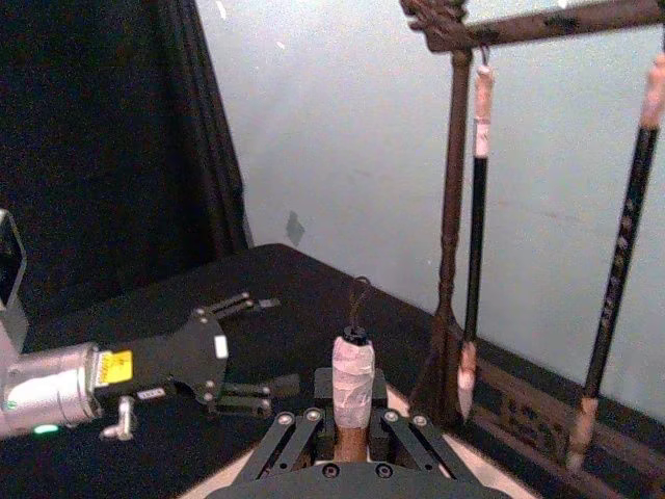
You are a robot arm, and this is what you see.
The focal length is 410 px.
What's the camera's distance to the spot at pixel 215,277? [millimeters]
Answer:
756 mm
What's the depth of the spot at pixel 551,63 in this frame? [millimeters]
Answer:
349 mm
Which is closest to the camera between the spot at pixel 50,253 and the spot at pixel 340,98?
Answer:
The spot at pixel 340,98
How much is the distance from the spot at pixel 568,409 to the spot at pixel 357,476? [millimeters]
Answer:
231 mm
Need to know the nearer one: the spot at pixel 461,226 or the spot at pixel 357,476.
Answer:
The spot at pixel 357,476
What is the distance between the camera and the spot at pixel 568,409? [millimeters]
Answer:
265 mm
